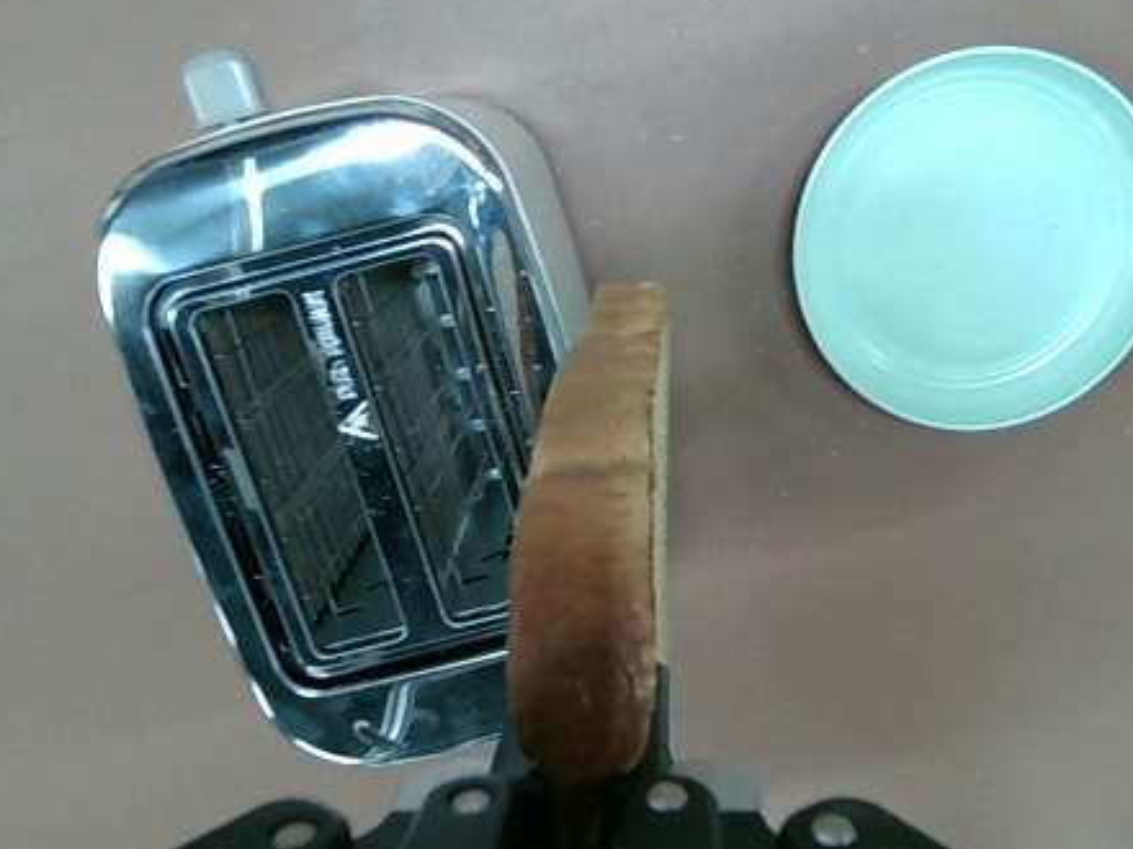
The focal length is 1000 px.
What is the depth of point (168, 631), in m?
0.567
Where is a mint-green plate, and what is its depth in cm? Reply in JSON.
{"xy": [987, 209], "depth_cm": 52.4}
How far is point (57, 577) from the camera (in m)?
0.556
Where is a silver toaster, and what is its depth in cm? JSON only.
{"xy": [341, 286], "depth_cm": 34.0}
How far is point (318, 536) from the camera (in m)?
0.366
